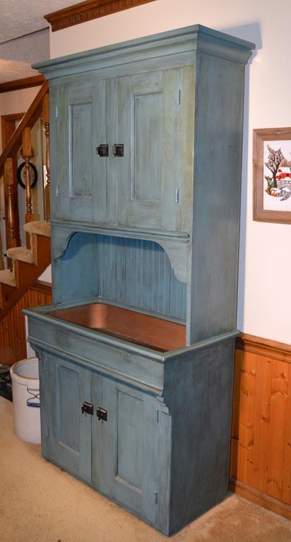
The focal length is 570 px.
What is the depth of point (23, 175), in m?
5.830
